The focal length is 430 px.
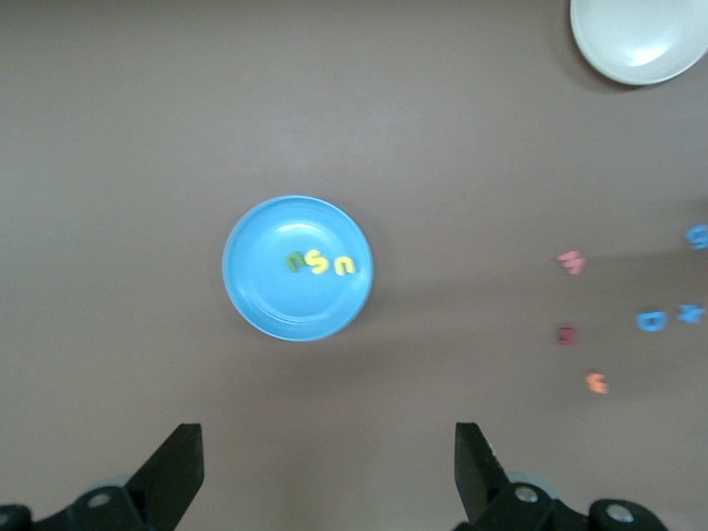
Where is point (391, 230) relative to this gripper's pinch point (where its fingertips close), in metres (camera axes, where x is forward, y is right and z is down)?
(0.431, 0.057, -0.117)

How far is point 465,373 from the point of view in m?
0.629

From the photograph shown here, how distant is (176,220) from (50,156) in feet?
0.604

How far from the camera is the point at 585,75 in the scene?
22.49 inches

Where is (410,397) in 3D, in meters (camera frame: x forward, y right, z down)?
(0.632, 0.079, 0.188)

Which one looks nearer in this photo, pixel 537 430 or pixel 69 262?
pixel 69 262

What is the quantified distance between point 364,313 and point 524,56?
408mm

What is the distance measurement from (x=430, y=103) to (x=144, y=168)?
39.4 centimetres

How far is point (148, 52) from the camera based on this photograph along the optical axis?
21.72 inches

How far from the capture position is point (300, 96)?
565mm

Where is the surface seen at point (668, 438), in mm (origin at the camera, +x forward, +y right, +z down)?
(654, 479, 259)

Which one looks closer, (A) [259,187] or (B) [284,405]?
(A) [259,187]

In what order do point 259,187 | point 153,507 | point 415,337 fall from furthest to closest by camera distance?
1. point 415,337
2. point 259,187
3. point 153,507

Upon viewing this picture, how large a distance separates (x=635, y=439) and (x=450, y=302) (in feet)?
1.201

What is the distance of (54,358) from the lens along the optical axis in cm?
60.9

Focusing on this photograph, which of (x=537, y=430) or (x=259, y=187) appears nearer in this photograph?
(x=259, y=187)

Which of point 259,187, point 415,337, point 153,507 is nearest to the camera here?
point 153,507

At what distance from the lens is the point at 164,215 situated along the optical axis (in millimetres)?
583

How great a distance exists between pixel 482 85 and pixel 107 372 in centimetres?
66.0

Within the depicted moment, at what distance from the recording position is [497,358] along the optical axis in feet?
2.057

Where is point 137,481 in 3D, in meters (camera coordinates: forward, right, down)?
(0.115, -0.060, 0.057)

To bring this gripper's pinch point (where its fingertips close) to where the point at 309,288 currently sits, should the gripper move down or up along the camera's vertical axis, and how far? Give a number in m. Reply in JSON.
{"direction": "up", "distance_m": 0.038}

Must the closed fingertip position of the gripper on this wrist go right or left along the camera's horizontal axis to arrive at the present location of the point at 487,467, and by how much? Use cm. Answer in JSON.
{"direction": "right", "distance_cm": 4.6}

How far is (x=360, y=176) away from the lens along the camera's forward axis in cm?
58.3

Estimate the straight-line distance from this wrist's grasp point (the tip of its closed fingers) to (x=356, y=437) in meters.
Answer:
0.511

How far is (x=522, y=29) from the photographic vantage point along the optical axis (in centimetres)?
56.0

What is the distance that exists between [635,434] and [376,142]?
1.928 feet
